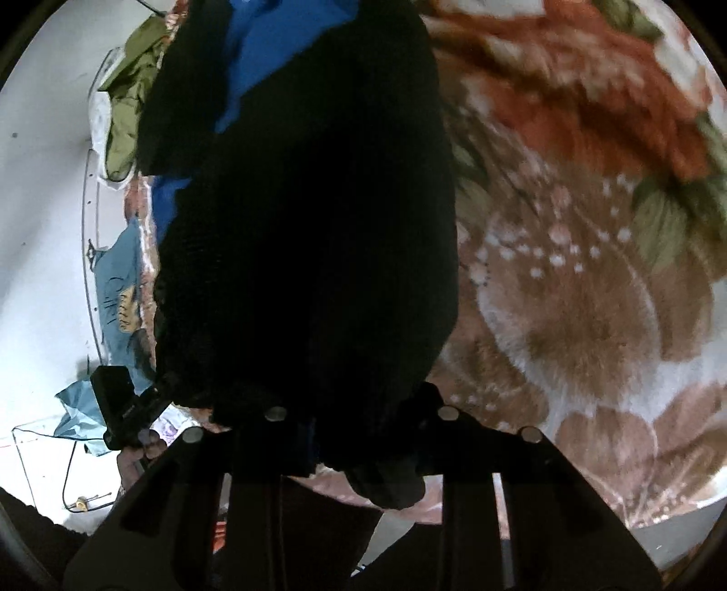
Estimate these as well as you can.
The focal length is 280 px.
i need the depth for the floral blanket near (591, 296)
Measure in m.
0.087 m from the camera.
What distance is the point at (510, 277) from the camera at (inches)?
That's 4.3 in.
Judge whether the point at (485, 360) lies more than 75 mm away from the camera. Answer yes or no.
Yes
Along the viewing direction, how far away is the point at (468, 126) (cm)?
10.6 cm.
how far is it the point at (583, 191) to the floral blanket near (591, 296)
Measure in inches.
Best guess: 1.7 in.
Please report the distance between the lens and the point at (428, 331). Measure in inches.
Roughly 3.8 in from the viewpoint.
